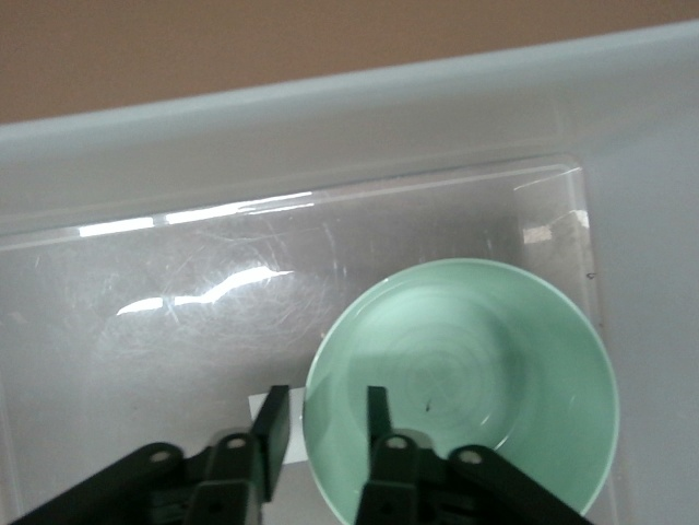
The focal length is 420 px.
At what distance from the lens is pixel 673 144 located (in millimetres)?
154

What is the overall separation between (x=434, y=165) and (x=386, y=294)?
0.207ft

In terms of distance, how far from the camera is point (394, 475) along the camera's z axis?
101mm

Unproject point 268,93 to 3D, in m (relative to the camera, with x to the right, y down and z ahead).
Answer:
(-0.020, -0.041, 0.100)

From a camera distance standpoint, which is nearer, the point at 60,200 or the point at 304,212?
the point at 60,200

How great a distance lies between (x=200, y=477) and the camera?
109 millimetres

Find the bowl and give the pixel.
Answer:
[481, 373]

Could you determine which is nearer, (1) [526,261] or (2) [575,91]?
(2) [575,91]

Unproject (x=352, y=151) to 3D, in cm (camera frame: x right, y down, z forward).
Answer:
(0.0, -4.2, 15.3)

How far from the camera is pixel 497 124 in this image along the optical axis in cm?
14.6

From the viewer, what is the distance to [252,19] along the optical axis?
20.1 cm

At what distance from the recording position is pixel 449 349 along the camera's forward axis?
8.09 inches

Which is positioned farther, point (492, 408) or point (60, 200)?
point (492, 408)

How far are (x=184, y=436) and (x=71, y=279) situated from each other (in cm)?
9.3

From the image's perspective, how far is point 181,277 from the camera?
0.202 meters

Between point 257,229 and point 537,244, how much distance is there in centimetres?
13.6

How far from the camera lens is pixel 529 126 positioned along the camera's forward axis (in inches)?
6.05

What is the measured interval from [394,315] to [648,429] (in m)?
0.126
